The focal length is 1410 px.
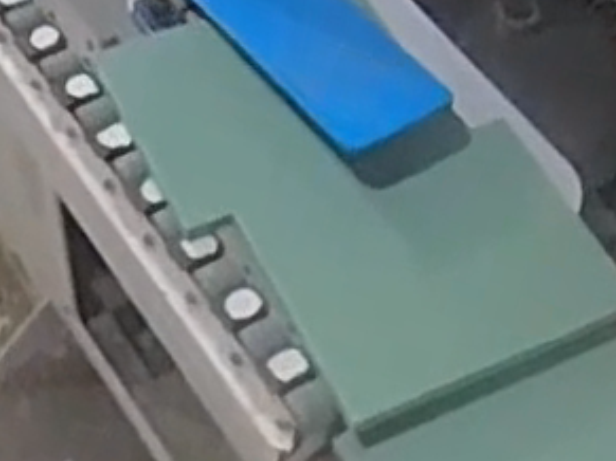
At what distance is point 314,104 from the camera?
845mm

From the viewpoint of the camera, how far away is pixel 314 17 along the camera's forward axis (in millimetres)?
911

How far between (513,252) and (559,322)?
0.05 m

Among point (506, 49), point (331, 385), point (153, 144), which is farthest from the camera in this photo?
point (506, 49)

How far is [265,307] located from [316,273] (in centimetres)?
4.3

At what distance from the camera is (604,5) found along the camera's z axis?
1.03 meters

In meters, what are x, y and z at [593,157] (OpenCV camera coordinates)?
(0.203, -0.052, 0.998)

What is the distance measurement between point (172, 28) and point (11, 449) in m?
0.96

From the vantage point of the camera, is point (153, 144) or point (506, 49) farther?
point (506, 49)

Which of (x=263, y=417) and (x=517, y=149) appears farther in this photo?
(x=517, y=149)

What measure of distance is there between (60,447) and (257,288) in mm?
996

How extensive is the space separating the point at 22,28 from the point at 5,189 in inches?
32.14

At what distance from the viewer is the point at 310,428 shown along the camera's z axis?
2.626 ft

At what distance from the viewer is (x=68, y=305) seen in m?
1.70

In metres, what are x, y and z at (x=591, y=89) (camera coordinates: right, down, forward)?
(0.201, -0.100, 0.993)

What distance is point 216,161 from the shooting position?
0.88 metres

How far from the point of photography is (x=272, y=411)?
79.5cm

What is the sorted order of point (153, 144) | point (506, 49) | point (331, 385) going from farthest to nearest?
1. point (506, 49)
2. point (153, 144)
3. point (331, 385)

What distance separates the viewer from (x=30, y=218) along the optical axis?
1707 mm

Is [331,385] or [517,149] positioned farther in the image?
[517,149]

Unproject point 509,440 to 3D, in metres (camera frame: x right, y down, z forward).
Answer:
(0.116, 0.122, 0.814)

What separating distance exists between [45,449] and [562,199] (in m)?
1.06

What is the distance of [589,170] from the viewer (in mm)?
1003
